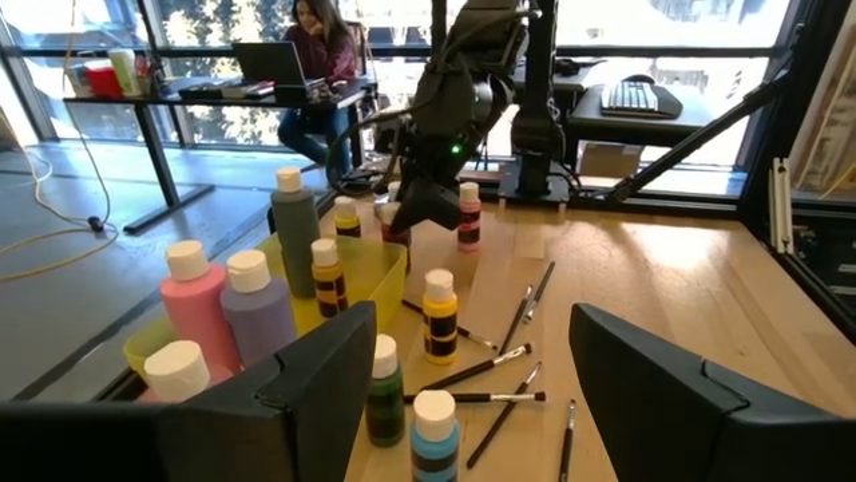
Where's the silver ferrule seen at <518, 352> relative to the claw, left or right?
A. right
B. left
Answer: A
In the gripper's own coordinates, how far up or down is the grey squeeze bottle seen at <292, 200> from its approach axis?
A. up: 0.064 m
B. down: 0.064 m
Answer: B
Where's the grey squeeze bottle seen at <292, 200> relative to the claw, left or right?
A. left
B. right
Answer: A
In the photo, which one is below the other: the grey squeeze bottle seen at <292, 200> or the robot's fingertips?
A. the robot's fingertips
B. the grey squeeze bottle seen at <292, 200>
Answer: A
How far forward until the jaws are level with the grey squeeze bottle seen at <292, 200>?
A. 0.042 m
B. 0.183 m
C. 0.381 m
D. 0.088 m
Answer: C
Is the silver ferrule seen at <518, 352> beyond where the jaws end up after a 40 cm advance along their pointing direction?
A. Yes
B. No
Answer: B
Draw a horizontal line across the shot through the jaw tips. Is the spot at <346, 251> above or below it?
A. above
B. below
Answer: A
